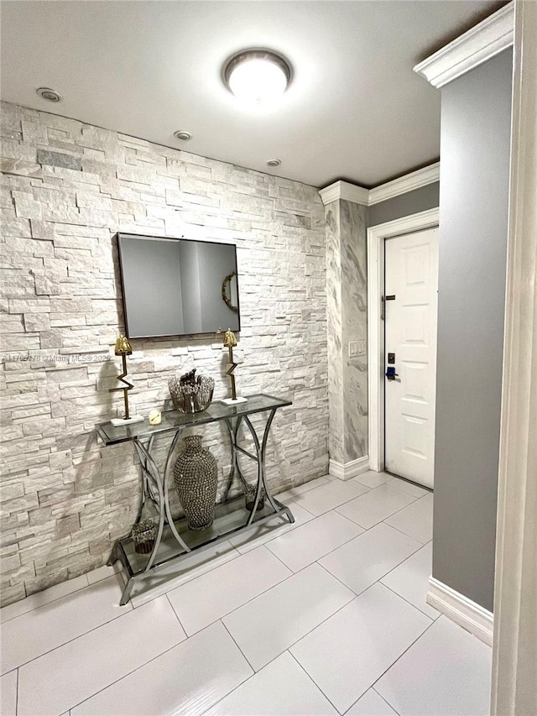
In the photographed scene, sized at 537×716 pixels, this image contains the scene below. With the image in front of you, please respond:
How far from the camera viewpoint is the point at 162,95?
156 cm

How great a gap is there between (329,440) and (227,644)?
1740 mm

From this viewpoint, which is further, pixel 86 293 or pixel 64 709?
pixel 86 293

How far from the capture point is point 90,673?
4.42ft

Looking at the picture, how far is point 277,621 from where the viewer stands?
5.07ft

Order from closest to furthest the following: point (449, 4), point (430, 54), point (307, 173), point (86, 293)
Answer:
1. point (449, 4)
2. point (430, 54)
3. point (86, 293)
4. point (307, 173)

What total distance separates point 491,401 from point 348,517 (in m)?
1.39

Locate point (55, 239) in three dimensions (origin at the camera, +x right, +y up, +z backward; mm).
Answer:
(-1078, 600, -1695)

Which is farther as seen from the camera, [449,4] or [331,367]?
[331,367]

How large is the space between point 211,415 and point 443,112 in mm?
1821

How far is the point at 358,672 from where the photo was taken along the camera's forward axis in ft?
4.30

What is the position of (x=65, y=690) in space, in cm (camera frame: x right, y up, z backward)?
(-78, -128, -129)

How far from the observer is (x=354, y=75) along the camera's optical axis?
147 centimetres

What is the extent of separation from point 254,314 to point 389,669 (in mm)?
1999

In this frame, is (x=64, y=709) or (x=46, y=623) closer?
(x=64, y=709)

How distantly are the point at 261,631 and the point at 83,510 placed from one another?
1.12 m

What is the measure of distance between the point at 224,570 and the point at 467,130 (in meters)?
2.42

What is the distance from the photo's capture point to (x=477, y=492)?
1435mm

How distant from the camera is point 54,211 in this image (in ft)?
5.52

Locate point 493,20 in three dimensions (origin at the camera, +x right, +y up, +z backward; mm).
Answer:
(801, 1200, -1189)

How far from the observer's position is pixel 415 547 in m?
2.00

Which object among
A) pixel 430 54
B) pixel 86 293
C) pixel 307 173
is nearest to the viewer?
pixel 430 54

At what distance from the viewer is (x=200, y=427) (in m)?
2.25
